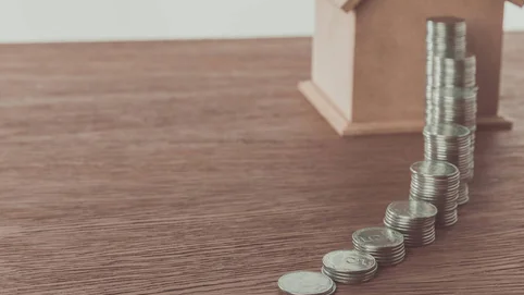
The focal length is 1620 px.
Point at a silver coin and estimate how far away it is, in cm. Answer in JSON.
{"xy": [306, 285], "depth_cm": 73.5}
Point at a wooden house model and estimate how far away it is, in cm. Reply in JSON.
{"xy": [395, 13], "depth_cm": 94.3}
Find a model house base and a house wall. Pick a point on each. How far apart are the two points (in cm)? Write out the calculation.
Model house base: at (377, 126), depth ≈ 95.0 cm
House wall: at (406, 28), depth ≈ 94.7 cm
Offset in the image plane ≈ 6.0 cm
Depth offset = 95.0 − 94.7 = 0.3 cm
Distance = √(offset in the image plane² + depth offset²) = √(6.0² + 0.3²) = 6.0 cm
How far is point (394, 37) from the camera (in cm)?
94.6
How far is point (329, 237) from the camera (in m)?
0.79
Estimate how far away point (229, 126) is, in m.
0.96
